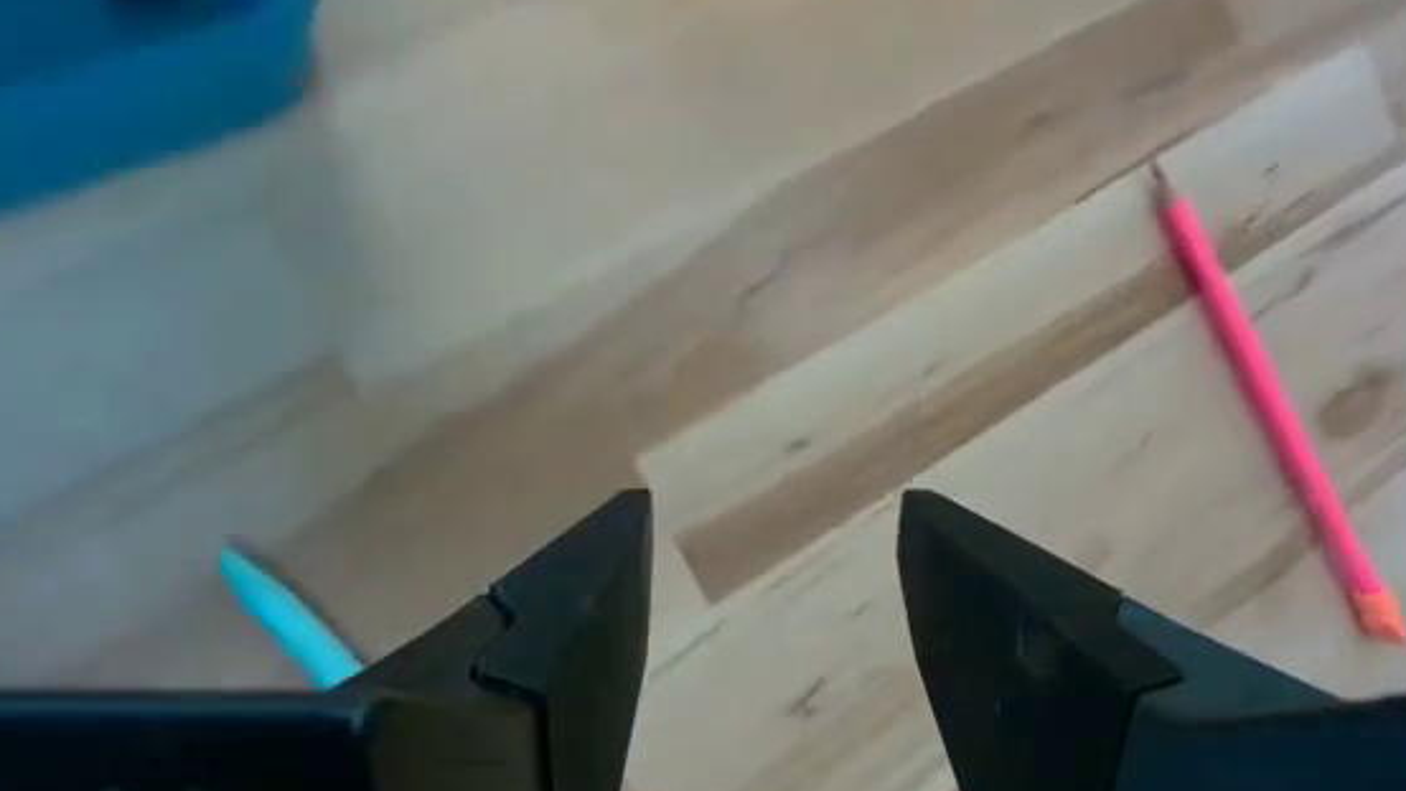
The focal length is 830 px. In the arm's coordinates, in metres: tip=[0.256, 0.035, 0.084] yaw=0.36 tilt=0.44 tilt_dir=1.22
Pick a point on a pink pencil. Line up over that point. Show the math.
Pink pencil: at (1374, 598)
Spot straight below the gripper: (639, 459)
Offset right in the picture ≈ 0.254 m
Offset up in the picture ≈ -0.056 m
Picture right, in the arm's axes = (cos(yaw), sin(yaw)) = (cos(0.36), sin(0.36)) = (0.936, 0.352)
Picture up, in the arm's axes = (-sin(yaw), cos(yaw)) = (-0.352, 0.936)
Move = offset right × picture right + offset up × picture up = 0.254 × (0.936, 0.352) + (-0.056) × (-0.352, 0.936) = (0.257, 0.037) m
Target = tip + move = (0.256, 0.035) + (0.257, 0.037) = (0.513, 0.072) m
Distance to move = √(0.257² + 0.037²) = 0.260 m
Already lined up (within 0.02 m)? 0.260 ≥ 0.02, so no
